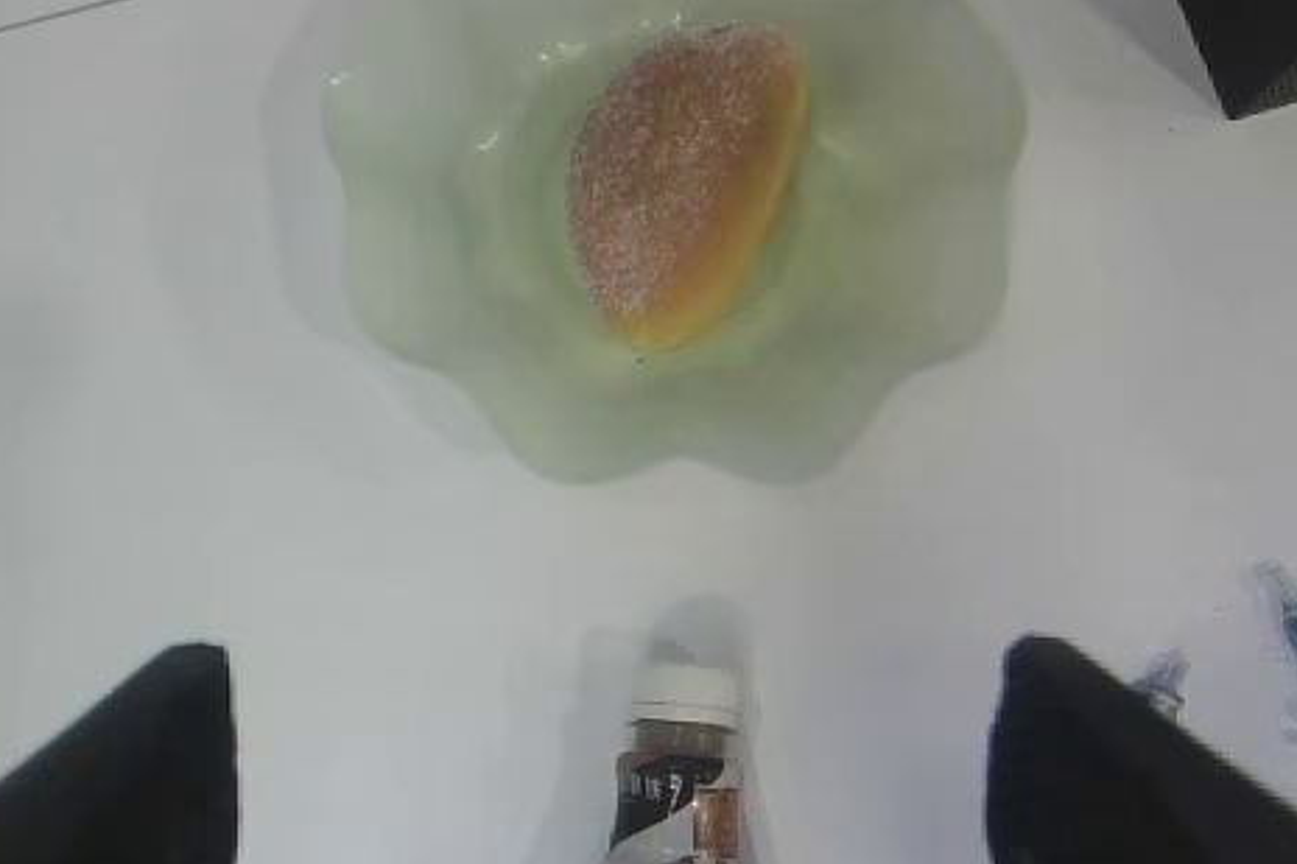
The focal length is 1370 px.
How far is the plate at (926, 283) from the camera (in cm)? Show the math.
Real span ≈ 21.5 cm
Opposite edges: (331, 156), (1018, 156)
Span in the image = 1018 − 331 = 687 px
Depth = focal length × real span ÷ span in the image = 1370 × 21.5 ÷ 687 = 42.9 cm
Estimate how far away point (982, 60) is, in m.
0.435
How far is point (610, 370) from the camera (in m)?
0.462
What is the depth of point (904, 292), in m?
0.448
